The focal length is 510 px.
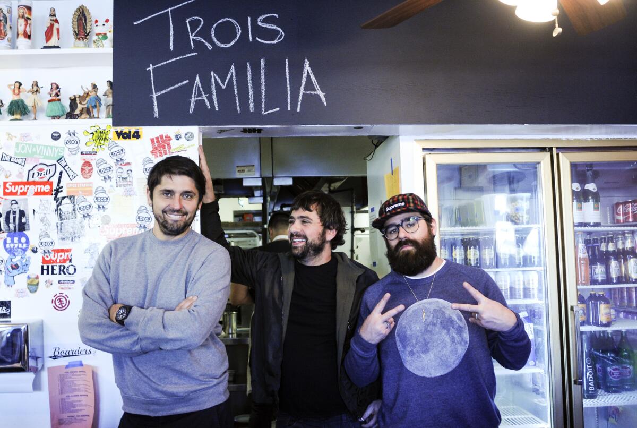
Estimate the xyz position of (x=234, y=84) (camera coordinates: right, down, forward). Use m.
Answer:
(-0.45, -0.69, 2.71)

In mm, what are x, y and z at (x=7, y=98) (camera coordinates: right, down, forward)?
(-1754, -650, 2861)

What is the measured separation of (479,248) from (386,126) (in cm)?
114

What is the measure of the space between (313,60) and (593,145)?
187 centimetres

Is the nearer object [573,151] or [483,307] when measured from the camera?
[483,307]

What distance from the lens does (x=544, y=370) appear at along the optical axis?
3162mm

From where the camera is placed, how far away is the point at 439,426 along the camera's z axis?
76.7 inches

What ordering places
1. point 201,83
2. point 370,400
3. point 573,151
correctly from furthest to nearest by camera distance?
1. point 573,151
2. point 201,83
3. point 370,400

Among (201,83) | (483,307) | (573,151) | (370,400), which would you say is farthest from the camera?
(573,151)

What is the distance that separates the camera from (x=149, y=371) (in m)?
1.97

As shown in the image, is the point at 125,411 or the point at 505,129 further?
the point at 505,129

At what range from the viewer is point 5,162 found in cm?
266

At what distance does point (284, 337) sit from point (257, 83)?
4.40 ft

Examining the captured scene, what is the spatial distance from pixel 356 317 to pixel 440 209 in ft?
4.39

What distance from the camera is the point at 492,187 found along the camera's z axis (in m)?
3.52

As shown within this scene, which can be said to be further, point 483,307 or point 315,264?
point 315,264

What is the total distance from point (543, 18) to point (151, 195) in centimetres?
172

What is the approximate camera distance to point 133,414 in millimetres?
2025

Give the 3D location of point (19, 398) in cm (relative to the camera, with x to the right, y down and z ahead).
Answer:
(-153, 94, 260)

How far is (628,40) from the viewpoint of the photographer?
301cm

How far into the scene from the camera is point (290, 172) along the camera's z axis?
4.99 meters

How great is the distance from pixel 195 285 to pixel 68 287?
1.00 meters

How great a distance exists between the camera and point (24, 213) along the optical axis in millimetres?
2643
